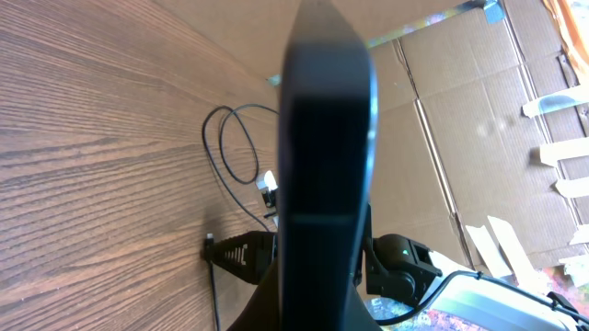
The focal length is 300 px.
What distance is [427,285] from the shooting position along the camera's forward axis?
13.87 inches

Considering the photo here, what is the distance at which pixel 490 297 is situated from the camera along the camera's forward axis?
358 millimetres

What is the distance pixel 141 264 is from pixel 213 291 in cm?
13.0

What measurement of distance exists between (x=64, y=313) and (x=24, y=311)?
0.03 meters

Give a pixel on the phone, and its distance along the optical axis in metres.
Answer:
[328,138], 0.042 metres

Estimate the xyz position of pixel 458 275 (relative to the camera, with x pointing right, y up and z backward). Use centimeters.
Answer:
(20.1, -13.4, -36.4)

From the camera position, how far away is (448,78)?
935mm

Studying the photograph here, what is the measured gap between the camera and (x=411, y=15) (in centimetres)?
85.3

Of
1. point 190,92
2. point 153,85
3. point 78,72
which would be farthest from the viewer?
point 190,92

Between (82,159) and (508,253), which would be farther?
(508,253)

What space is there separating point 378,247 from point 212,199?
269 millimetres

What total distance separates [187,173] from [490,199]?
0.90 metres

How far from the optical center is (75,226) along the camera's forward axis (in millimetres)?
264

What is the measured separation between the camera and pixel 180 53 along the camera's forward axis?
531 mm

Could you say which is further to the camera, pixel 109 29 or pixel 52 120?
pixel 109 29

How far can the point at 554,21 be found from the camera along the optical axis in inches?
33.81

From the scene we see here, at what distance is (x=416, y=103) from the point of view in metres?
0.96

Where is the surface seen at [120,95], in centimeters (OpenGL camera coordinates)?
(-21.4, 8.7, -36.3)
